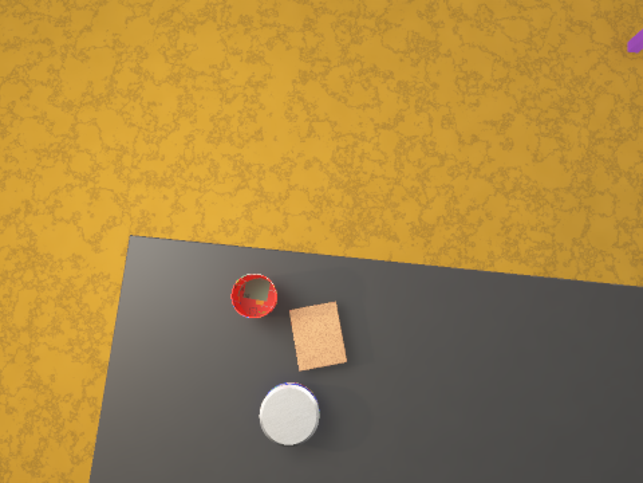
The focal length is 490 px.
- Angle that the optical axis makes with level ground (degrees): 81°
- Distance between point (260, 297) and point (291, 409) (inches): 6.7 inches
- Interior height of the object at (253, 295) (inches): 2.0 inches
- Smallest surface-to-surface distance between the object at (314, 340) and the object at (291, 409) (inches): 0.7 inches
